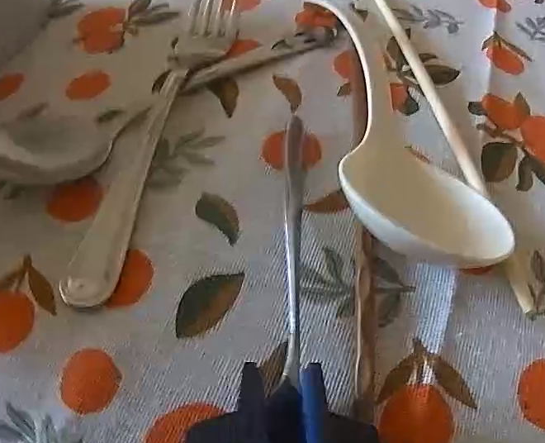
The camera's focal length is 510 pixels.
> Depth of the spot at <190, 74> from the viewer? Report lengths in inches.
Maybe 8.4 in.
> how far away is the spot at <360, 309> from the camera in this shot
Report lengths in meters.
I'd estimate 0.146 m.
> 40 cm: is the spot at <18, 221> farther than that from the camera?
no
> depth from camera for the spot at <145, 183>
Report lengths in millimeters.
Approximately 177 mm.
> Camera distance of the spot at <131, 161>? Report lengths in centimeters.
The camera is 18.4 cm from the spot at <131, 161>.
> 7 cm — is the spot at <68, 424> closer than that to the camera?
no
